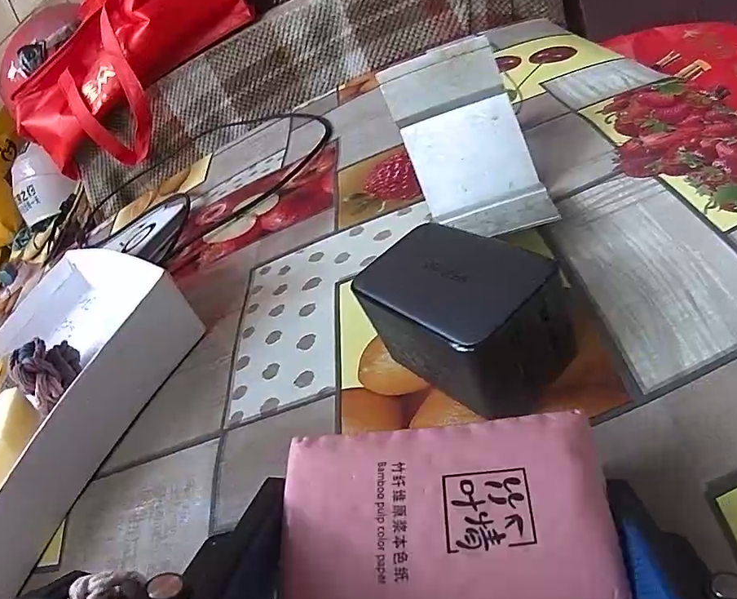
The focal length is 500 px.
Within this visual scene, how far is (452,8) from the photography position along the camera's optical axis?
0.52 metres

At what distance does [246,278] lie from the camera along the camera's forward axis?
0.29 m

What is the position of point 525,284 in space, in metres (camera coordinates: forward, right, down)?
(0.134, 0.043, -0.005)

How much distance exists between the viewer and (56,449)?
0.20 metres

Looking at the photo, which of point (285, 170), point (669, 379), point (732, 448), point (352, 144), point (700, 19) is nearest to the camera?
point (732, 448)

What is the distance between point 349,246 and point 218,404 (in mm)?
107

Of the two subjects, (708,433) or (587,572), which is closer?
(587,572)

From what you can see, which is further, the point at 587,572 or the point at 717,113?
the point at 717,113

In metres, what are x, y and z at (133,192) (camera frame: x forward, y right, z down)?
(0.709, -0.367, -0.171)

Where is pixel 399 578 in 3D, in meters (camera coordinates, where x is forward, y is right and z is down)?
(0.085, 0.005, 0.052)

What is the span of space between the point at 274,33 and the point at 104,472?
558 mm

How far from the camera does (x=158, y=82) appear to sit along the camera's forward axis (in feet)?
2.02

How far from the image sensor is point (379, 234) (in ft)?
0.87

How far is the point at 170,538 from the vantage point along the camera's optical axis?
16.7cm

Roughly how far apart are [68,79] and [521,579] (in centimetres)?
80.0

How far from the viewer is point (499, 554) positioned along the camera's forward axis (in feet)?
0.27

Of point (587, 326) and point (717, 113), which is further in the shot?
point (717, 113)

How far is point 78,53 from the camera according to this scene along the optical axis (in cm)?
59.0

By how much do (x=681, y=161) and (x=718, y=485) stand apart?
155mm

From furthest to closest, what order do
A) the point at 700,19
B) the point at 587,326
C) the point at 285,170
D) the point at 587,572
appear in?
1. the point at 700,19
2. the point at 285,170
3. the point at 587,326
4. the point at 587,572

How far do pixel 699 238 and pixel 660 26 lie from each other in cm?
56.4

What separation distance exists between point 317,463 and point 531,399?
0.07 meters

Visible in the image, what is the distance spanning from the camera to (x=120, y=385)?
0.738 feet
